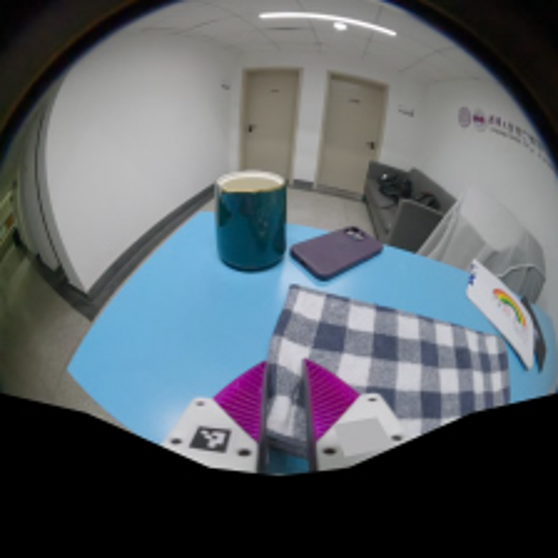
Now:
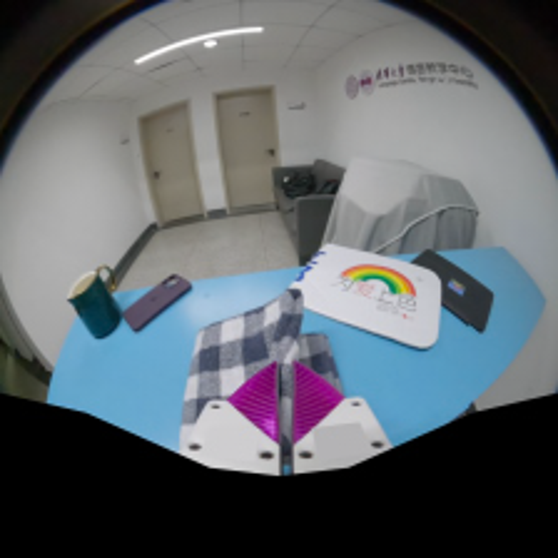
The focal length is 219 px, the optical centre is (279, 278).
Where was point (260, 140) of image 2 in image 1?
[364, 130]
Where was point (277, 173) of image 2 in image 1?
[374, 167]
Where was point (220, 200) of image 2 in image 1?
[310, 173]
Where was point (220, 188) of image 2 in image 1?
[313, 162]
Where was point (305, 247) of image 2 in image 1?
hidden
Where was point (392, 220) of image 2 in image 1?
[502, 259]
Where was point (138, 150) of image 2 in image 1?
[237, 99]
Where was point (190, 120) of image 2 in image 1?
[299, 88]
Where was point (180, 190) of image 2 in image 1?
[271, 151]
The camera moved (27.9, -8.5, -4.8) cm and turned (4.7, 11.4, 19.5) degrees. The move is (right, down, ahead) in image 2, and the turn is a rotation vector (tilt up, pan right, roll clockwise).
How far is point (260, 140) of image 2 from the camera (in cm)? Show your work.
Same point in image 1: (364, 130)
Lens distortion: too large to triangulate
Depth by eye ≈ 300.7 cm
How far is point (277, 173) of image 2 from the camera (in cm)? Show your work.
Same point in image 1: (374, 167)
Lens distortion: too large to triangulate
Depth by eye ≈ 303.7 cm
